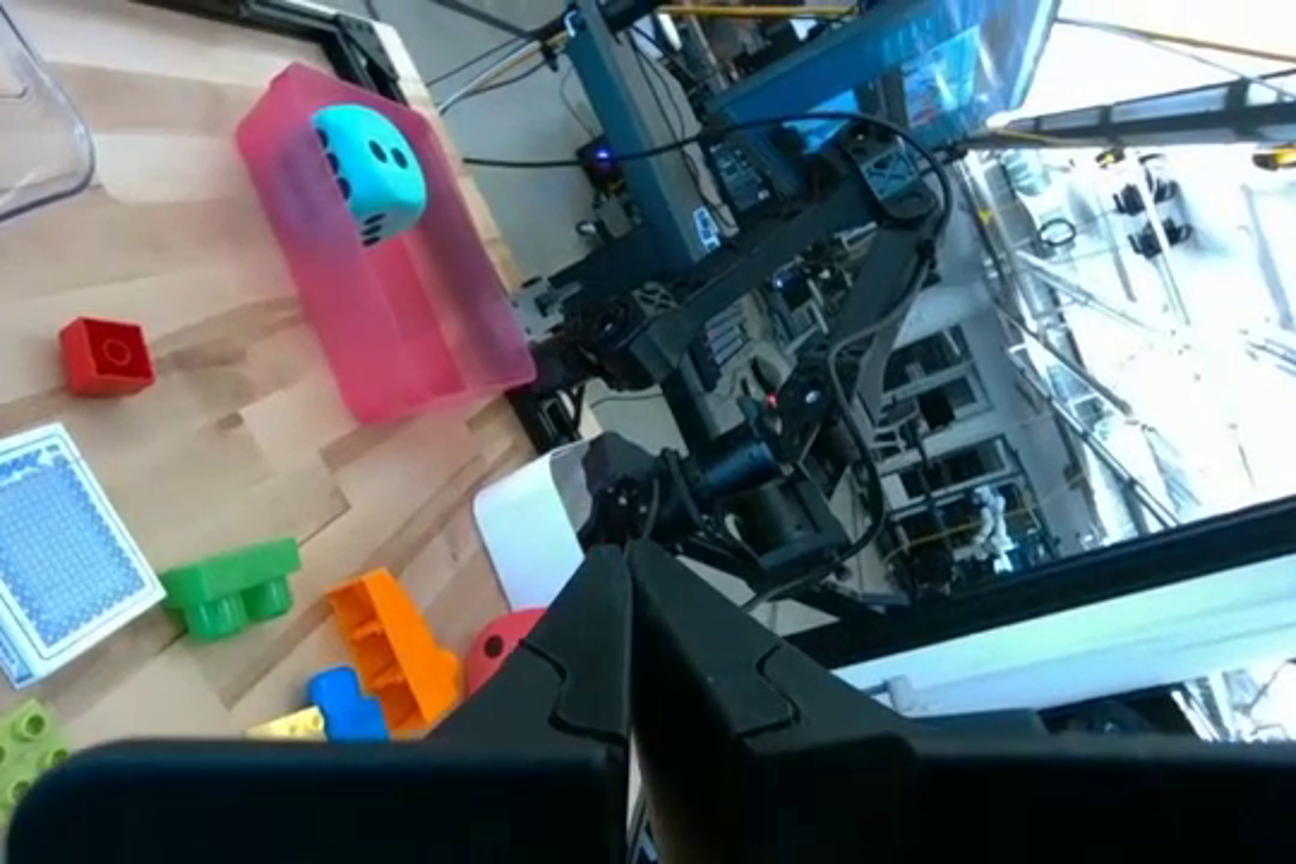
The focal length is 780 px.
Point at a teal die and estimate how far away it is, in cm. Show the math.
Position in the image: (373, 164)
Edges: (348, 103), (403, 228)
Size in pixels = √((403 − 348)² + (228 − 103)²) = 137 px
True size ≈ 9.4 cm
Distance from the camera = focal length × true size ÷ size in pixels = 780 × 9.4 ÷ 137 = 53.5 cm
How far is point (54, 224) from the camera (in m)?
0.397
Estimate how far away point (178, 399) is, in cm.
42.4
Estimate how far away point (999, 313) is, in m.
4.619
